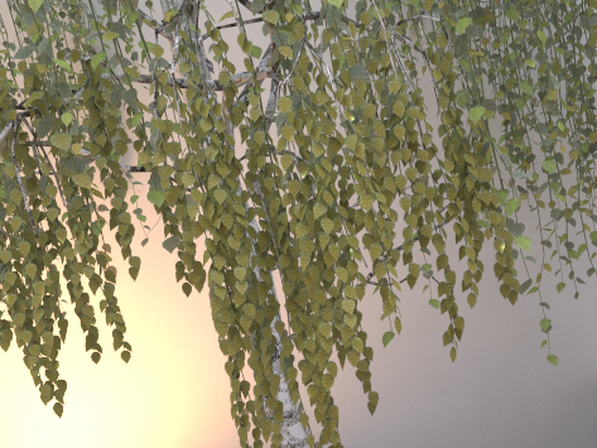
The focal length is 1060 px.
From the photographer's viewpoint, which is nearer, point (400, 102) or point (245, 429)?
point (400, 102)

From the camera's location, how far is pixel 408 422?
3.17 m

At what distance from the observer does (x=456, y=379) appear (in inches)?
123

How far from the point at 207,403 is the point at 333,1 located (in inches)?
78.6

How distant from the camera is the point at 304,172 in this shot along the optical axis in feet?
5.00

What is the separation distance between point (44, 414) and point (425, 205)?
2011 millimetres

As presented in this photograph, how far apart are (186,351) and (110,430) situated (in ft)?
1.13

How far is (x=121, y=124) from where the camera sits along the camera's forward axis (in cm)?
318

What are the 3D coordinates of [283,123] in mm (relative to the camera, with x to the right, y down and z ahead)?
(-22, -132, 1503)

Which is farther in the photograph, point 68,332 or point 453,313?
point 68,332

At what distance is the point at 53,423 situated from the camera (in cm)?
338

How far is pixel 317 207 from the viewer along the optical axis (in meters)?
1.46

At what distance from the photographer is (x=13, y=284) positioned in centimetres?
179

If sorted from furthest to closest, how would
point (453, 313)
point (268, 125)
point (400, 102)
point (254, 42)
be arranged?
point (254, 42) → point (268, 125) → point (453, 313) → point (400, 102)

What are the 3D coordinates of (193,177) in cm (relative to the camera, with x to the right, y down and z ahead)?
(-14, -6, 155)

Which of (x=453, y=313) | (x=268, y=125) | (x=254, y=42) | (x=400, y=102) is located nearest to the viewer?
(x=400, y=102)

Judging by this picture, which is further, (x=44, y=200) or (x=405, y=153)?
(x=44, y=200)

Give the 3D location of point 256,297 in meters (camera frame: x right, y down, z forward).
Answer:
(-0.07, 0.12, 1.71)

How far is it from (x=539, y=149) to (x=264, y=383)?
1559 millimetres

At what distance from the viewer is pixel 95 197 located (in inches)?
129

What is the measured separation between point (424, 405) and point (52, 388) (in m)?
1.53

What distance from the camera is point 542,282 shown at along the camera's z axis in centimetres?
305

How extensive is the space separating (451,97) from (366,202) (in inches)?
15.4
